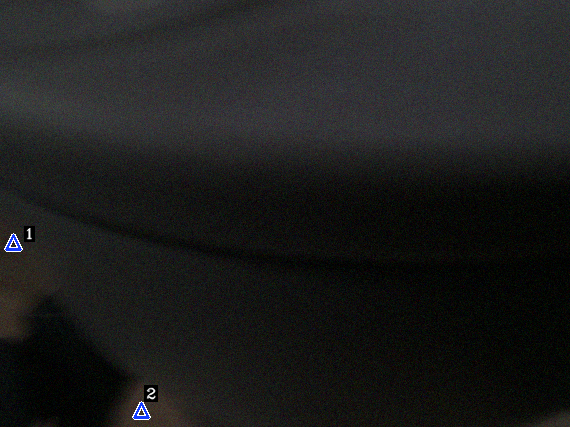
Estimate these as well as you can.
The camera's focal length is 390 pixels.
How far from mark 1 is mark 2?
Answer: 25.3 cm.
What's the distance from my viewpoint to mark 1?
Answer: 41.1 cm.
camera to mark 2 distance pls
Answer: 27.5 cm.
